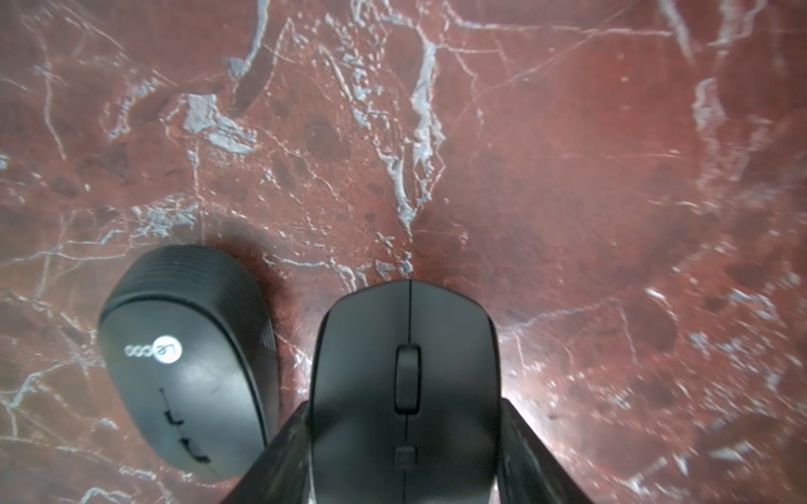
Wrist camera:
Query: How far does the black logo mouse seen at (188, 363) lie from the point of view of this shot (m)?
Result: 0.10
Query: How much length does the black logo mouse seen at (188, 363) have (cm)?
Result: 10
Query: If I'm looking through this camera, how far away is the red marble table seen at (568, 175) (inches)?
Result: 4
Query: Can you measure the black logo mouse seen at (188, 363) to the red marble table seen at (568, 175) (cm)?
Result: 16
